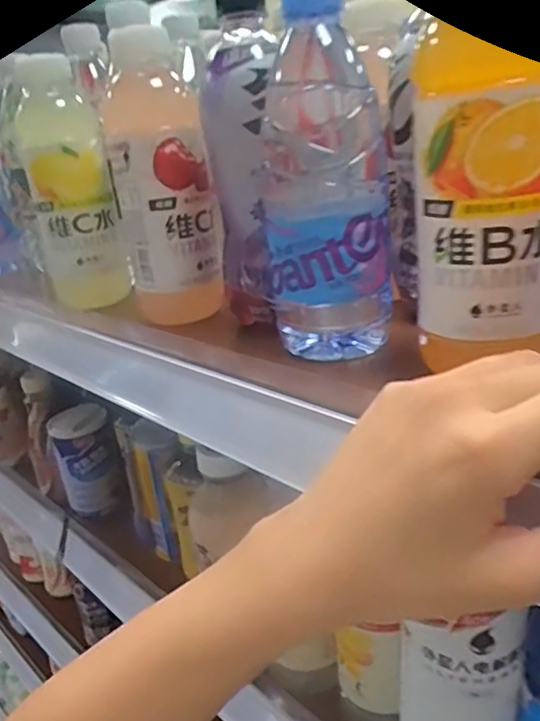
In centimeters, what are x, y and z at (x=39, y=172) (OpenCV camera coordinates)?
(-17.6, -14.4, 44.2)

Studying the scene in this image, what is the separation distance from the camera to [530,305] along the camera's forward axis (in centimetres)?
26.4

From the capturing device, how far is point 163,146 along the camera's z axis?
0.381 meters

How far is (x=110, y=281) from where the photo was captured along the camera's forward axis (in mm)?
507

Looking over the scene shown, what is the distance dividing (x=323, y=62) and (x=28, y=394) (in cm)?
55.5

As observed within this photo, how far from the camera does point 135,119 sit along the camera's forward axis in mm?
383

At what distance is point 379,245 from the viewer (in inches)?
12.39

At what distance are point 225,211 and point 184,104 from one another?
0.082 m

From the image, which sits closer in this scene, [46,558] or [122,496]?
[122,496]

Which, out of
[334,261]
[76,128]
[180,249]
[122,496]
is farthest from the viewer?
[122,496]

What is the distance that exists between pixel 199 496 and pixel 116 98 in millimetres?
299

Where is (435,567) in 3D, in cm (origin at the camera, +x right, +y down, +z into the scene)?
(5.2, 6.4, 18.0)

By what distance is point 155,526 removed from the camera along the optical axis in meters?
0.589

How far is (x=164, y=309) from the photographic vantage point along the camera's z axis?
1.404 ft

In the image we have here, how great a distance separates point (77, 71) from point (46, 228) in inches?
5.18

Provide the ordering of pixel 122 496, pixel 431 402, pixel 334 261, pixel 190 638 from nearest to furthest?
pixel 431 402
pixel 190 638
pixel 334 261
pixel 122 496

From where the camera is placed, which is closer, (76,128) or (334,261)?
(334,261)

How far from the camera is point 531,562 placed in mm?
177

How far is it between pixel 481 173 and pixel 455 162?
1.2 centimetres

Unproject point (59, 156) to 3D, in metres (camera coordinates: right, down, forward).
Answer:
(-0.161, -0.156, 0.444)

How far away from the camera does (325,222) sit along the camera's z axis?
0.306 metres

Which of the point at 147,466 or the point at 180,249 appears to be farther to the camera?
the point at 147,466

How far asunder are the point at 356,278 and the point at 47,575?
95.8 centimetres
